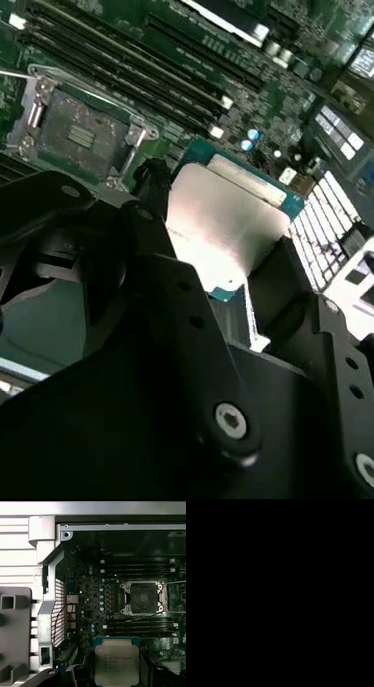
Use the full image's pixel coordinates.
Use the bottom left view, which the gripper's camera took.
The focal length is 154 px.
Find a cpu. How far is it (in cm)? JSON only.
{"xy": [116, 664], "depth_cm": 14.7}
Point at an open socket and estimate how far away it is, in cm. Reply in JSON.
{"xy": [143, 598], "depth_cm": 33.4}
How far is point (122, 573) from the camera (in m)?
0.335
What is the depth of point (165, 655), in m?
0.332
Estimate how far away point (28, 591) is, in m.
0.345
